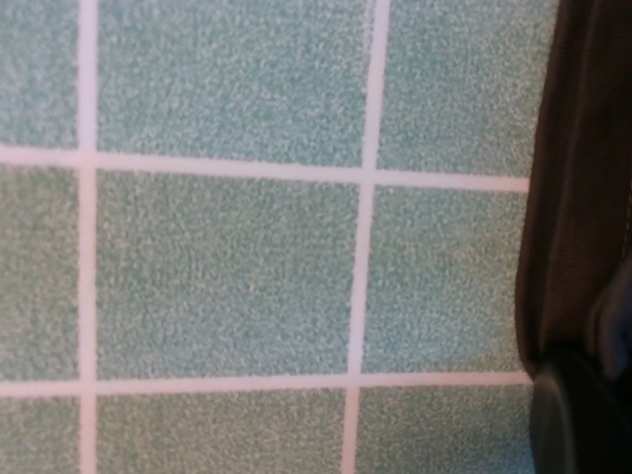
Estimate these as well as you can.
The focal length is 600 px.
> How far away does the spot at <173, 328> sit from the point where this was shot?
109 millimeters.
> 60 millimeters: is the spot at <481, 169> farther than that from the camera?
Yes.
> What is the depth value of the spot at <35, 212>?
102 millimeters.
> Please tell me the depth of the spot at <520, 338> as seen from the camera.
116 millimeters.
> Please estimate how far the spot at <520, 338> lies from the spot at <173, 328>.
66 millimeters.
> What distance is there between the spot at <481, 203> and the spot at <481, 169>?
6 millimeters.
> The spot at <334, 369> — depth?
114 millimeters.
